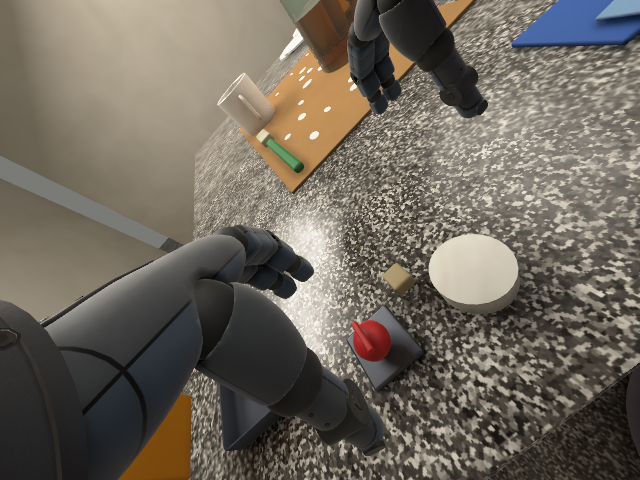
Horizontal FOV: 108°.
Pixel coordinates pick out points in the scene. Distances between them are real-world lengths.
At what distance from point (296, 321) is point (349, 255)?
119 mm

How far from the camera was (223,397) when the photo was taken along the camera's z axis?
12.19 inches

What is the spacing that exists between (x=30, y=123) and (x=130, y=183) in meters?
0.695

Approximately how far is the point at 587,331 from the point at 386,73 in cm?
26.5

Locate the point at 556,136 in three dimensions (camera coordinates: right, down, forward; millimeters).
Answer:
(243, -106, 241)

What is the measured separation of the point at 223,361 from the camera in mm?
64

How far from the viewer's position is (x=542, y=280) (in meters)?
0.192

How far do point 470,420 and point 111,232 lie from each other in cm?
328.5

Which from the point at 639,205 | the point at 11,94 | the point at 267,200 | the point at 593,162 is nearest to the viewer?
the point at 639,205

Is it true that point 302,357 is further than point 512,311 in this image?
No

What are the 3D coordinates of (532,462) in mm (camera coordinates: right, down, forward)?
(546, 571, 602)

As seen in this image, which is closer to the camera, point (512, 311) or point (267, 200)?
point (512, 311)

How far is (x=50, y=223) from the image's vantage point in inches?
80.50

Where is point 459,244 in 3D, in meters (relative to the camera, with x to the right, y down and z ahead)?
(0.128, 0.004, 0.216)

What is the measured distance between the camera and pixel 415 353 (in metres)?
0.214

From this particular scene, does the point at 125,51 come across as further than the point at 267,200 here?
Yes

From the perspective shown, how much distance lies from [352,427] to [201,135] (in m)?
2.689

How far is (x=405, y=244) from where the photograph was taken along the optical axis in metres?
0.285

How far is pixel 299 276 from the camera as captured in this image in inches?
6.83

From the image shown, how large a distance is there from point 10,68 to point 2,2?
14.54 inches

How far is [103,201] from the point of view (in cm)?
222.6

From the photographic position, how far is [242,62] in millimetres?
2101

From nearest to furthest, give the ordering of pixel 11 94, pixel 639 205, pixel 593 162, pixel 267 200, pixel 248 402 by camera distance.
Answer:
pixel 639 205, pixel 593 162, pixel 248 402, pixel 267 200, pixel 11 94
